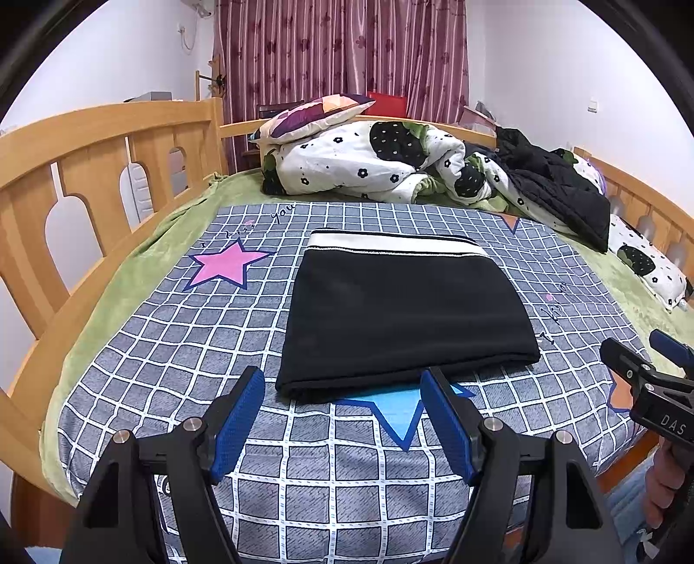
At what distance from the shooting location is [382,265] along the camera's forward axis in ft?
1.273

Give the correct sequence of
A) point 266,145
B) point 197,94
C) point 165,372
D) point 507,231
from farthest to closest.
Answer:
point 197,94, point 266,145, point 507,231, point 165,372

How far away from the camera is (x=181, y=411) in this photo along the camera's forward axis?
0.228 meters

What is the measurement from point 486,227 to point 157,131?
95.1 centimetres

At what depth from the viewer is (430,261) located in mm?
388

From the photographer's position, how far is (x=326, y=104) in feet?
2.166

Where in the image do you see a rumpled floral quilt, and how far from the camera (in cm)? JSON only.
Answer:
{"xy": [365, 165], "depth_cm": 64.0}

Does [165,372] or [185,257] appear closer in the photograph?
[165,372]

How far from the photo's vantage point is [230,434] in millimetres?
73

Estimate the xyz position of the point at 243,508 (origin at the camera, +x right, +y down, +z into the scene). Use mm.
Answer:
(-81, 170, 159)

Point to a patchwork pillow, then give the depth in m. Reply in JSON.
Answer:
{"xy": [312, 115], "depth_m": 0.646}

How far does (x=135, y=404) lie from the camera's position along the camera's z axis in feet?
0.715

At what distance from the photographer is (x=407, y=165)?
26.47 inches

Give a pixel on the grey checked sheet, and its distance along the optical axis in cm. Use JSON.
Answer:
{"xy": [325, 469], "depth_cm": 19.0}

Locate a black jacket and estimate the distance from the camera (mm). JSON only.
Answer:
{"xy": [560, 191], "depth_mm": 653}

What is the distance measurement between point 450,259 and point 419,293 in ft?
0.321

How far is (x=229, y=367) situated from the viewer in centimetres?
29.0

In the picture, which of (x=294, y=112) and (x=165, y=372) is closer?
(x=165, y=372)

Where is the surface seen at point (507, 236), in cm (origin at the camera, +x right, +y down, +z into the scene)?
(43.6, -17.2, 59.4)

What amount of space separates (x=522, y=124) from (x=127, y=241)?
2.460 metres

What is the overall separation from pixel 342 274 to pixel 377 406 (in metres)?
0.194
